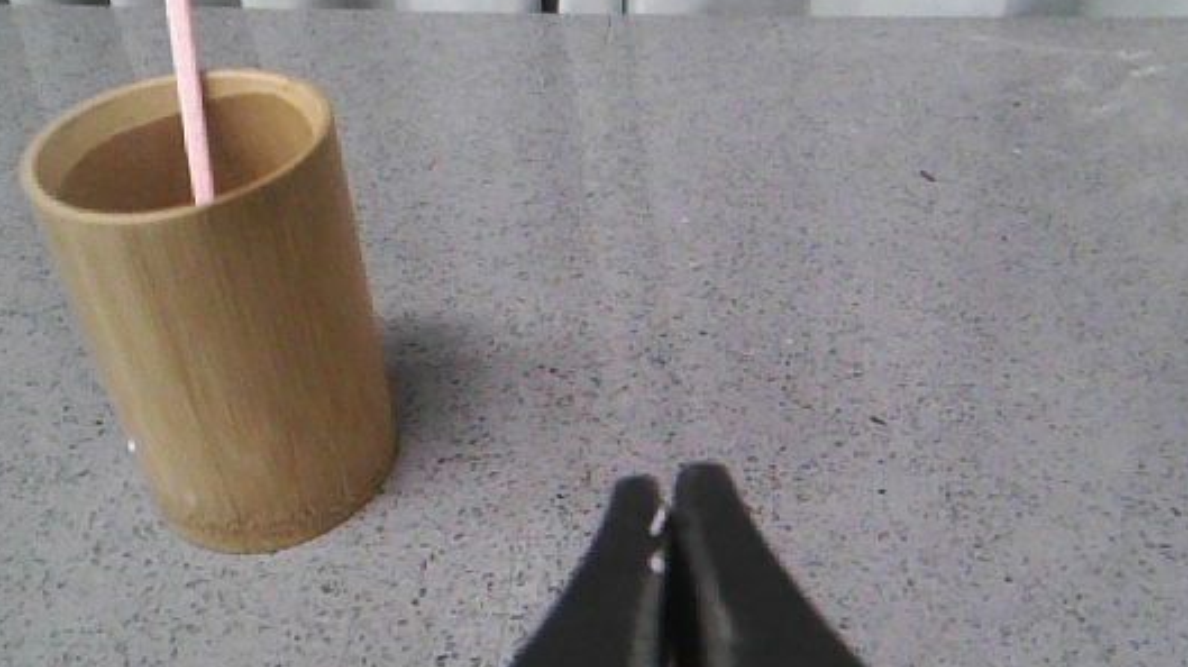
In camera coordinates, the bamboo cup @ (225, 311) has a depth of 29 centimetres.
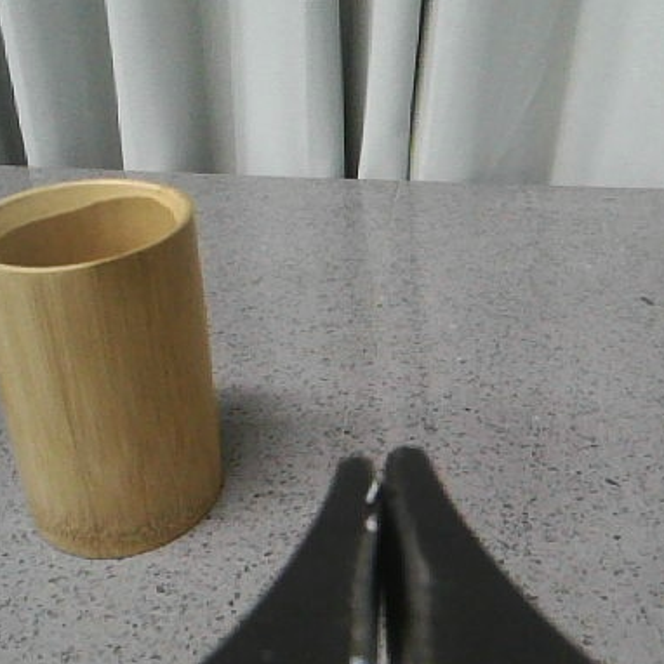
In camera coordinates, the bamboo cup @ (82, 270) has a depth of 28 centimetres.
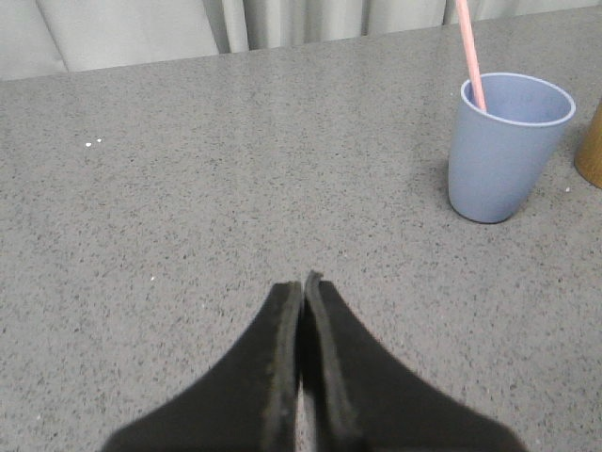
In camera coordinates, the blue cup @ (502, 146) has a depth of 33 centimetres.
